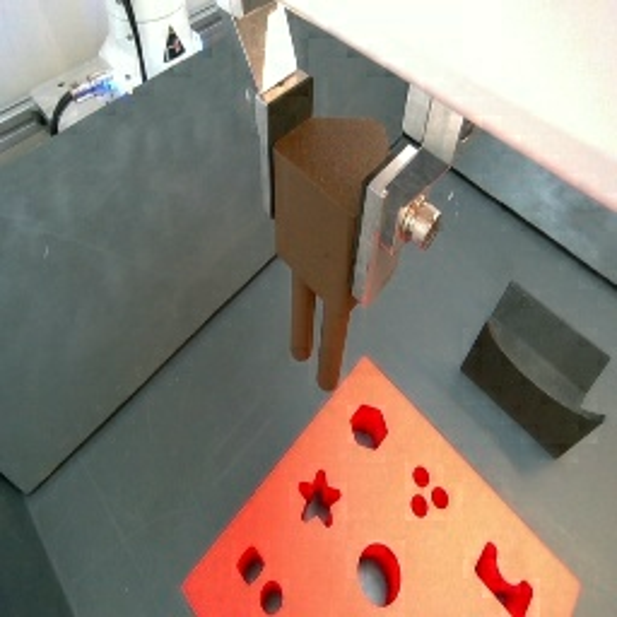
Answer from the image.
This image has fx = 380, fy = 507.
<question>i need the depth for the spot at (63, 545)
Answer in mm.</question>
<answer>350 millimeters</answer>
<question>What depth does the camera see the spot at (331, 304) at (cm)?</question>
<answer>14.8 centimeters</answer>
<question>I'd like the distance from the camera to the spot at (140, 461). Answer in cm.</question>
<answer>38.7 centimeters</answer>
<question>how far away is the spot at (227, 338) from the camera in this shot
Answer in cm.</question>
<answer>45.4 centimeters</answer>
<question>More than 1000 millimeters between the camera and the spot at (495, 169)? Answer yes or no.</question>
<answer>no</answer>
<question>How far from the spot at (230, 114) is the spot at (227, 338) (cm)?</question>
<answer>20.3 centimeters</answer>
